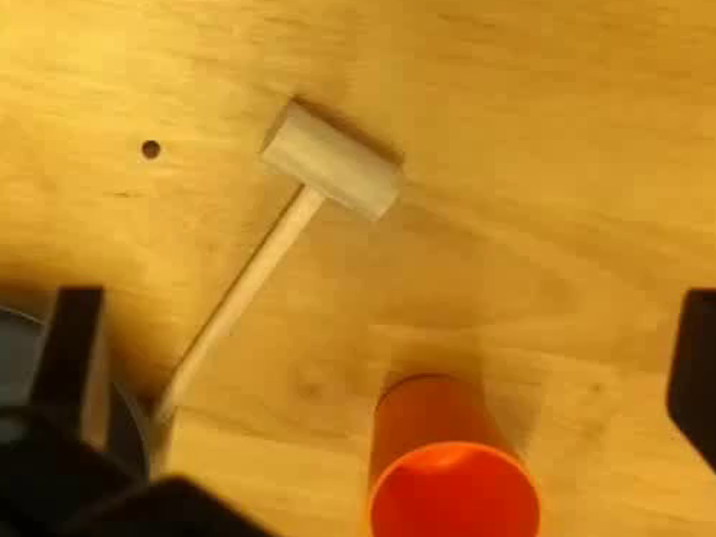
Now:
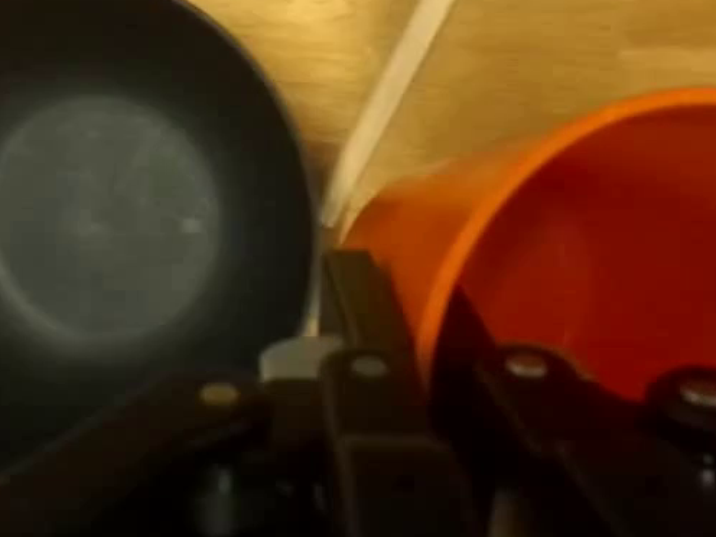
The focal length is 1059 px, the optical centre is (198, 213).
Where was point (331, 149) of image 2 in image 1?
[169, 367]
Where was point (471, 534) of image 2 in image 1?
on the gripper
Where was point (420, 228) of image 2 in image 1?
moved
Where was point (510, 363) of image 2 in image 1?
on the gripper
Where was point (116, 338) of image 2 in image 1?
hidden
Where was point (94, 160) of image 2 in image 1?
out of view
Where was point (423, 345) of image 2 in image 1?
on the gripper
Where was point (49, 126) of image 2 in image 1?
out of view
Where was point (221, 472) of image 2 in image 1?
on the gripper
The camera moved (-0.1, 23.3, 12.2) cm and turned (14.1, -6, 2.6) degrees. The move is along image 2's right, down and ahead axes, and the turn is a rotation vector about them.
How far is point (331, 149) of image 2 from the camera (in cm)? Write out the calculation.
Same point in image 1: (169, 367)
Lens distortion: small
Without the rotation = (169, 367) rotated by (-14.1, 6, -2.6) degrees = (296, 649)
Shift in y = 649 - 149 = 500 px
Pixels from centre = 649 - 213 = 436 px
Depth = (focal length · move down - pixels from centre · move ahead) / shift = (1059 · 23.3 - 436 · 12.2) / 500 = (24674.7 - 5319.2) / 500 = 19355.5 / 500 = 38.7 cm
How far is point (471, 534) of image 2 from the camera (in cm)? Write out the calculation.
Same point in image 1: it moves with the camera, so can't triangulate
Depth ≈ 9.1 cm
